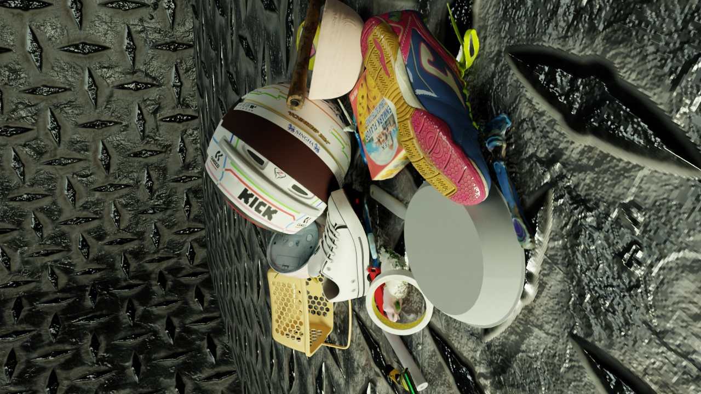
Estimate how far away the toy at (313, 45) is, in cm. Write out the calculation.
Opposite edges: (319, 21), (311, 70)
Physical size across the line of sight ≈ 9.3 cm
Size in pixels = √((319 - 311)² + (70 - 21)²) = 50 px
Focal length ≈ 500 px
Depth = focal length · physical size / size in pixels = 500 · 9.3 / 50 = 93.0 cm
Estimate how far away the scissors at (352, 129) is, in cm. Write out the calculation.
Opposite edges: (343, 105), (364, 162)
Physical size across the line of sight ≈ 9.4 cm
Size in pixels = √((364 - 343)² + (162 - 105)²) = 61 px
Depth = focal length · physical size / size in pixels = 500 · 9.4 / 61 = 77.0 cm
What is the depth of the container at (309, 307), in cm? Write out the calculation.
Opposite edges: (310, 278), (310, 356)
Physical size across the line of sight ≈ 16.1 cm
Size in pixels = 356 - 278 = 78 px
Depth = focal length · physical size / size in pixels = 500 · 16.1 / 78 = 103.2 cm
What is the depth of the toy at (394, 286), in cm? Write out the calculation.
Opposite edges: (390, 249), (396, 322)
Physical size across the line of sight ≈ 10.9 cm
Size in pixels = √((396 - 390)² + (322 - 249)²) = 73 px
Depth = focal length · physical size / size in pixels = 500 · 10.9 / 73 = 74.7 cm
